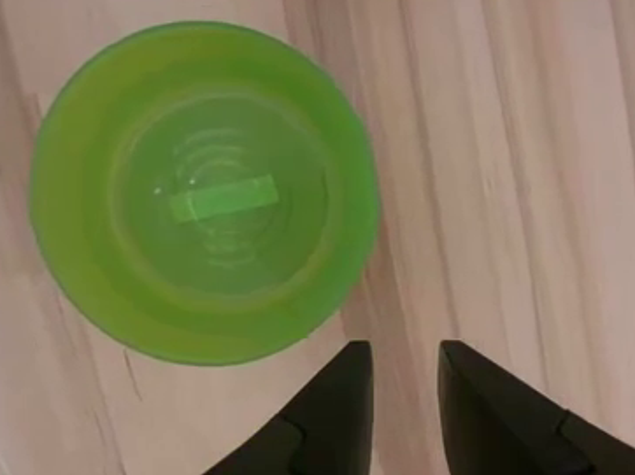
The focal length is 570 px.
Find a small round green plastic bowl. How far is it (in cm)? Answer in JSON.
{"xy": [206, 198], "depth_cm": 23.5}
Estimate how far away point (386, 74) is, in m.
0.250
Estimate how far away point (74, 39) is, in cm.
23.6
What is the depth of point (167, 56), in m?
0.204
